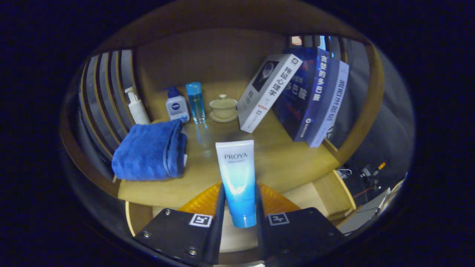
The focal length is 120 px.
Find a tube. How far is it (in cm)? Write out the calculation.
Pixel: (236, 178)
Edge pixels: (223, 186), (255, 183)
Apparent size = √((255 - 223)² + (186 - 183)²) = 32 px
Real size ≈ 3.6 cm
Distance = focal length · real size / apparent size = 120 · 3.6 / 32 = 13.5 cm
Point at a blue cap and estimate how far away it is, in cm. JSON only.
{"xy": [173, 92], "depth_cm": 27.3}
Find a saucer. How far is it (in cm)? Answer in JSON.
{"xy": [224, 120], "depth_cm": 33.3}
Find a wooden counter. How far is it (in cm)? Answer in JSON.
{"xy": [282, 163], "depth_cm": 23.6}
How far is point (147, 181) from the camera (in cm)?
18.0
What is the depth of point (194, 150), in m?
0.263
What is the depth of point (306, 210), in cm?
6.5
